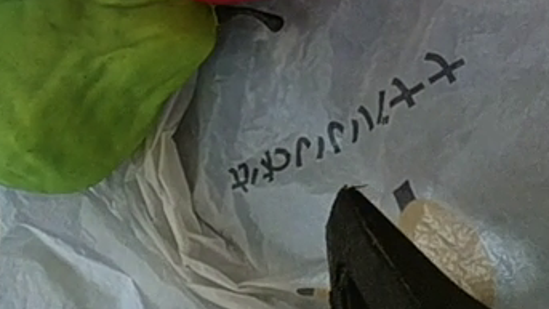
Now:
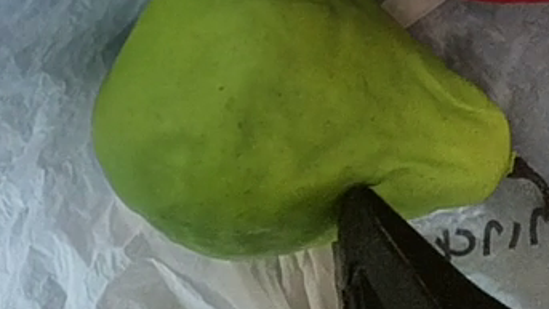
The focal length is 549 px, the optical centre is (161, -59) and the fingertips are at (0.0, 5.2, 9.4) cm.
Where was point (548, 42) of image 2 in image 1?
out of view
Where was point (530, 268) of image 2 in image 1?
[336, 171]
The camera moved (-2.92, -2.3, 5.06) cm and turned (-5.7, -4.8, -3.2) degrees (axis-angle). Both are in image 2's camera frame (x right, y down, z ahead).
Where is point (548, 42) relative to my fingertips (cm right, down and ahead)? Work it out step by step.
In image 1: out of view, so can't triangulate
Depth ≈ 10.4 cm
Right of the camera ≈ 9.0 cm
Down from the camera ≈ 2.3 cm
Offset = (right, down, depth) - fingertips = (9.0, 2.3, 10.4) - (0.0, 5.2, 9.4) = (9.0, -2.9, 1.0) cm
Between the fingers? no
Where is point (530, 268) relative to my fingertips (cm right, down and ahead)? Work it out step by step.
In image 1: (336, 171)
Lens distortion: too large to triangulate
Depth ≈ 9.5 cm
Right of the camera ≈ 8.9 cm
Down from the camera ≈ 7.9 cm
Offset = (right, down, depth) - fingertips = (8.9, 7.9, 9.5) - (0.0, 5.2, 9.4) = (8.9, 2.7, 0.1) cm
Between the fingers? no
